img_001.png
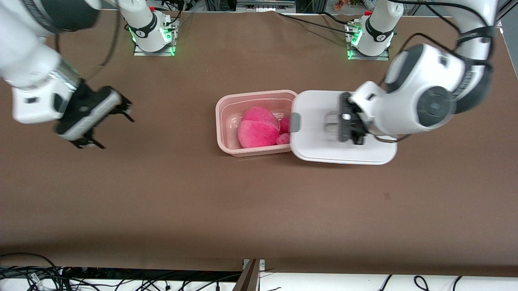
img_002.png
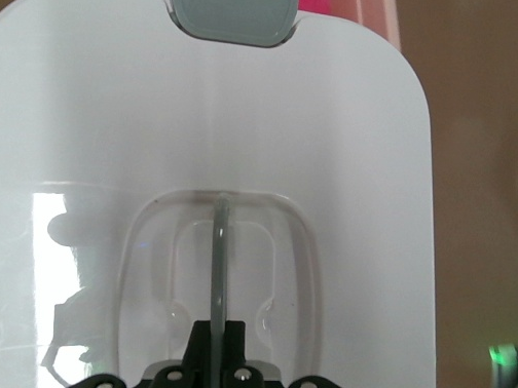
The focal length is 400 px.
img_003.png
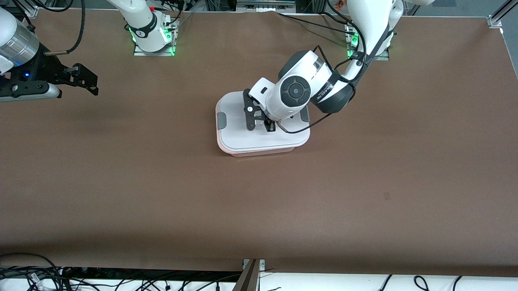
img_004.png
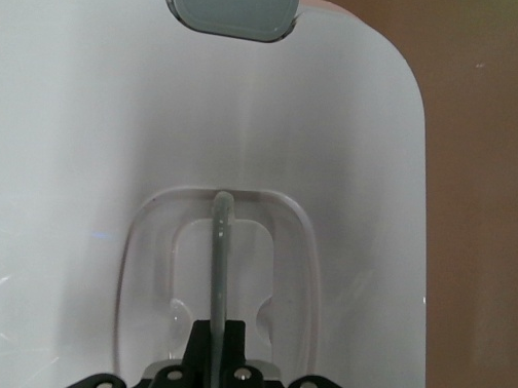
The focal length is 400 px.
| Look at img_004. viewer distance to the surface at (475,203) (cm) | 44 |
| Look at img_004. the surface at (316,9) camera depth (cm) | 19 |
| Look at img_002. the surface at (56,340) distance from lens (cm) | 17 |
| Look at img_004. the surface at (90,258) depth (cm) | 18 |
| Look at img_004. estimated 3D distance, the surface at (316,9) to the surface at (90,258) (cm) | 16 |
